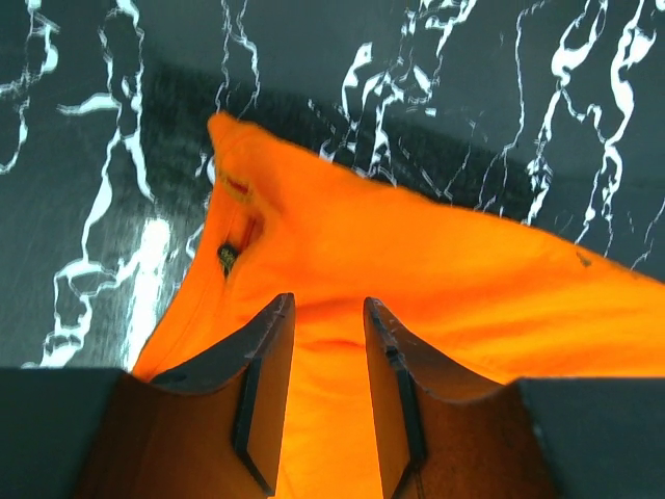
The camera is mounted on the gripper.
Question: The gripper tips — how far from the orange cloth seen at [515, 301] in cm? Reply in plain English.
Answer: Straight-line range from the fingertips to the orange cloth seen at [515, 301]: 13.7cm.

